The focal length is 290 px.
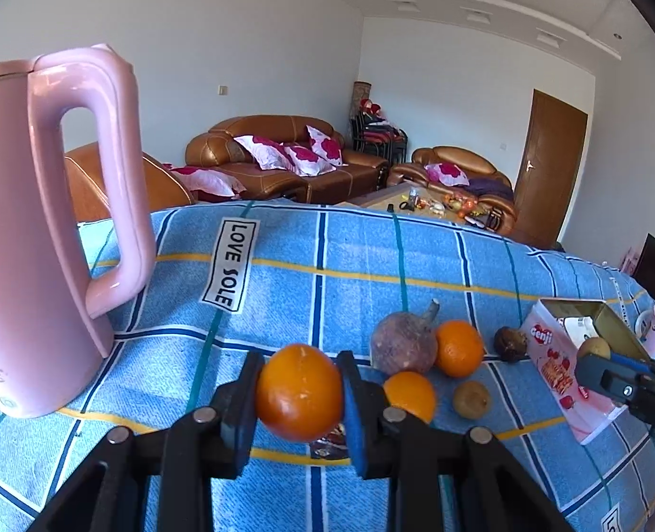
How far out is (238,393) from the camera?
85 millimetres

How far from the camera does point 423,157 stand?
11.484 ft

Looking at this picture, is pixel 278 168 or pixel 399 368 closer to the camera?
pixel 399 368

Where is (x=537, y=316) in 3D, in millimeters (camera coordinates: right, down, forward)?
(212, 45, 232)

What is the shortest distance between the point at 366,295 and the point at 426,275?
0.234 feet

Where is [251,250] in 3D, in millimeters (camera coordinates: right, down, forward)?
(-67, -14, 251)

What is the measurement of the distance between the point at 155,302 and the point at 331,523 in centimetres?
21.0

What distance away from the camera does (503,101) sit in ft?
9.942

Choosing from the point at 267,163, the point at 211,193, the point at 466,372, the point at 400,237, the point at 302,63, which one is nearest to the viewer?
the point at 466,372

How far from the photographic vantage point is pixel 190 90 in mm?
1852

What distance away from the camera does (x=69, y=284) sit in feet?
0.415

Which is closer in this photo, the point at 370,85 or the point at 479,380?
the point at 479,380

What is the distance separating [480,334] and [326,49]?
13.016 ft

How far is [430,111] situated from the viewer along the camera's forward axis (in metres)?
3.574

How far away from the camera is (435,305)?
0.619 ft

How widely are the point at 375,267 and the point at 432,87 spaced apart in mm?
4332

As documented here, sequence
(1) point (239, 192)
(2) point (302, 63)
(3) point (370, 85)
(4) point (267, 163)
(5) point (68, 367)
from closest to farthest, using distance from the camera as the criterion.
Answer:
(5) point (68, 367), (1) point (239, 192), (4) point (267, 163), (2) point (302, 63), (3) point (370, 85)

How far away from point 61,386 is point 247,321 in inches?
5.95

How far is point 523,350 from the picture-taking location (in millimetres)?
220

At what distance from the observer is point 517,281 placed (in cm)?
29.6

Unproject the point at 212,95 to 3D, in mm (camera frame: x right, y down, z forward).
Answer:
(-939, -1486, 2047)

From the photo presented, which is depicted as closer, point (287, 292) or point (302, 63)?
point (287, 292)

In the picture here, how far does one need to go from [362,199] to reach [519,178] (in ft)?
10.280
